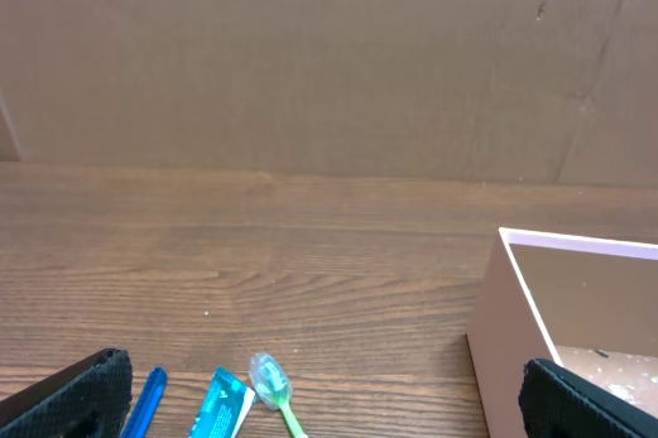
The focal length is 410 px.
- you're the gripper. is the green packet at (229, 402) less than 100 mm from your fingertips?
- Nope
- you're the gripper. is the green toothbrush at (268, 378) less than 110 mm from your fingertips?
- Nope
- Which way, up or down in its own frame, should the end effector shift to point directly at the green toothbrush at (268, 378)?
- Down
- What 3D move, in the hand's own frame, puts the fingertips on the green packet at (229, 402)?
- Left 60 mm / down 139 mm / forward 112 mm
